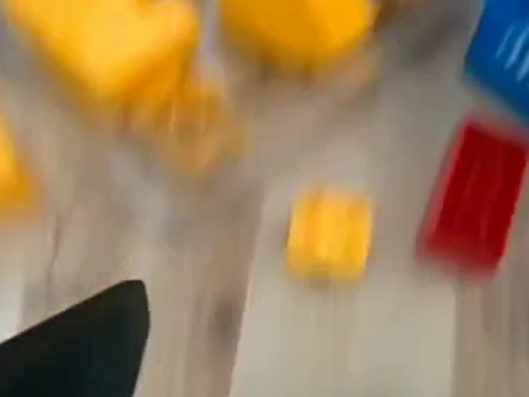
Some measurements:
**Planning a pinch grasp: is the red brick at pixel x=476, y=195 narrower than the 1.9 cm finger gap?**
no

**Camera-to-red brick at pixel x=476, y=195 range? I need it in cm.**
Depth: 23.9 cm.

**The small yellow brick at pixel x=327, y=231 — depth? I need it in cm.**
The camera is 22.0 cm from the small yellow brick at pixel x=327, y=231.

